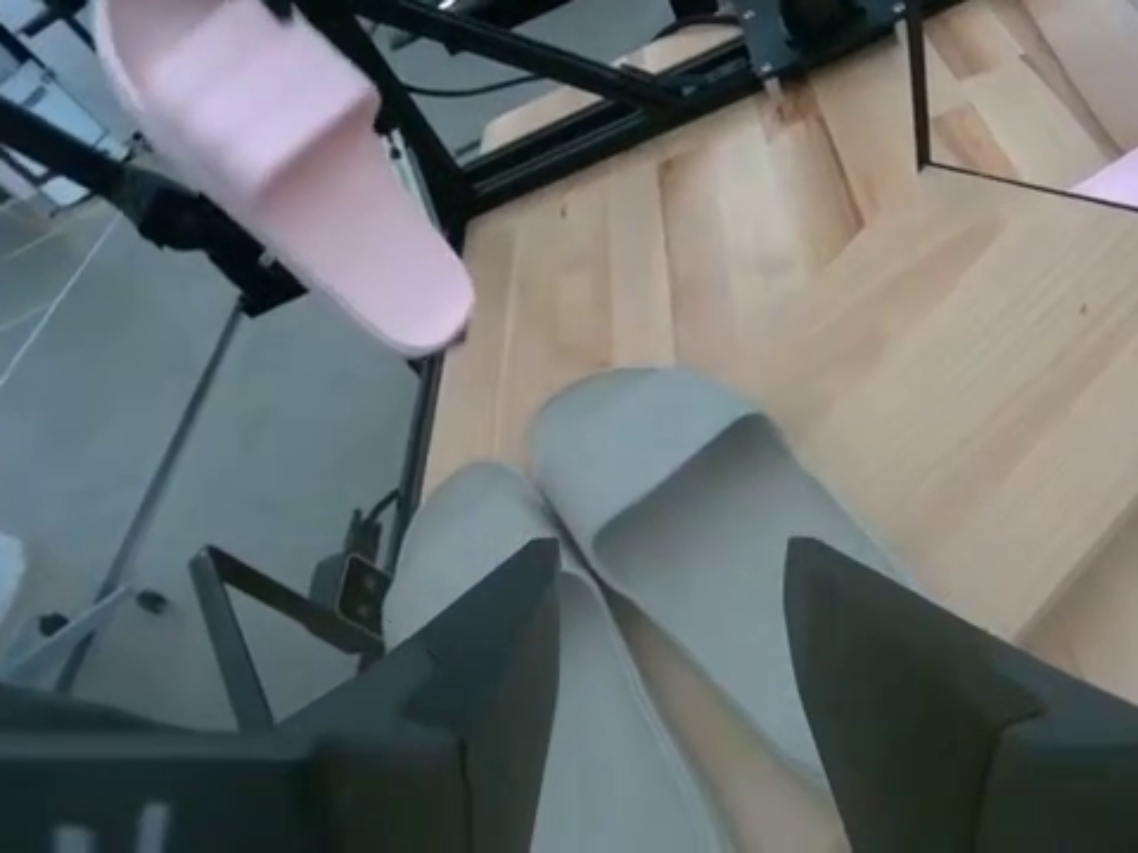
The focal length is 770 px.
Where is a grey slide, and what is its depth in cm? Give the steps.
Pixel: (672, 477)
Opposite edges: (657, 622), (805, 472)
Apparent span = √((805 - 657)² + (622 - 472)²) = 211 px
Real span ≈ 8.6 cm
Depth = focal length × real span / apparent span = 770 × 8.6 / 211 = 31.4 cm
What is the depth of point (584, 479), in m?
0.33
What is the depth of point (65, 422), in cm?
318.3
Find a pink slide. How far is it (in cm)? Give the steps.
Pixel: (245, 95)
Opposite edges: (235, 219), (360, 74)
Apparent span = √((360 - 235)² + (219 - 74)²) = 191 px
Real span ≈ 9.9 cm
Depth = focal length × real span / apparent span = 770 × 9.9 / 191 = 39.9 cm
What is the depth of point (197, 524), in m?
2.27
